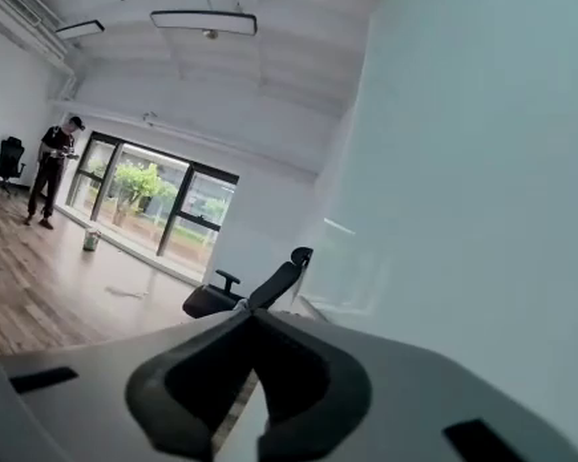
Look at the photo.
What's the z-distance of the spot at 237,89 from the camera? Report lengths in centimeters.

265.2 centimeters.

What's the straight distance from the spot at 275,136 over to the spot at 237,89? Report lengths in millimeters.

1056 millimeters.

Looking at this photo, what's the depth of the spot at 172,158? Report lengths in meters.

3.005 meters.

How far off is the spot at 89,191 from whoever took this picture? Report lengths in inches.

110.5 inches.

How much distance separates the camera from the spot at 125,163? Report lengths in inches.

114.9 inches.

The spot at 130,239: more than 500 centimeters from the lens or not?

No.

